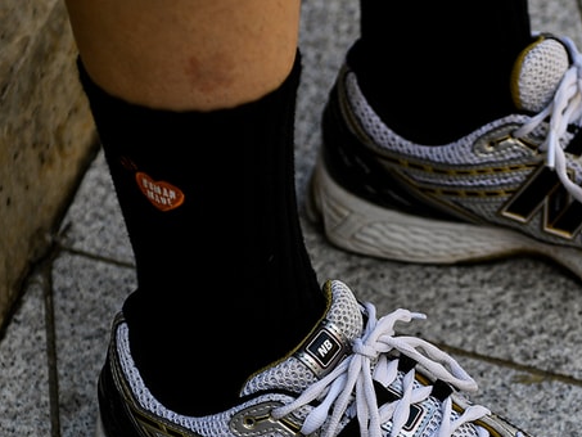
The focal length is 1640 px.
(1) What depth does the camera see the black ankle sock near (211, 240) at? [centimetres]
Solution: 68
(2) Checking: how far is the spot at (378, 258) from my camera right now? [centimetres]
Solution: 95
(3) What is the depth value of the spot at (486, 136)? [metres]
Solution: 0.87
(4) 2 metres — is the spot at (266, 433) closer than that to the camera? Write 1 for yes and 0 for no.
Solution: 1
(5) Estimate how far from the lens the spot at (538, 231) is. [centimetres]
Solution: 91
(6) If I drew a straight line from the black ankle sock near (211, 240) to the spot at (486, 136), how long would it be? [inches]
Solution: 9
